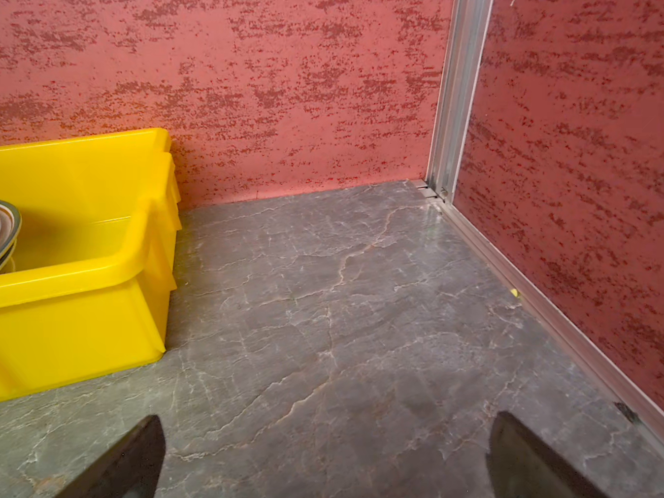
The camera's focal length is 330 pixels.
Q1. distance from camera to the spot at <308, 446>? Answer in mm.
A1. About 203 millimeters.

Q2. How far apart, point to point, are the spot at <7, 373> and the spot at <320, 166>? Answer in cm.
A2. My estimate is 38.0 centimeters.

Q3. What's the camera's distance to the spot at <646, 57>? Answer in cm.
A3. Estimated at 25.0 centimeters.

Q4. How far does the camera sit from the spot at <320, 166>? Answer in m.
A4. 0.475 meters.

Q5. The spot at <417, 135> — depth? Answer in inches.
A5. The depth is 19.2 inches.

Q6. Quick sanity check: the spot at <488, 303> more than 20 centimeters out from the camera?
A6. yes

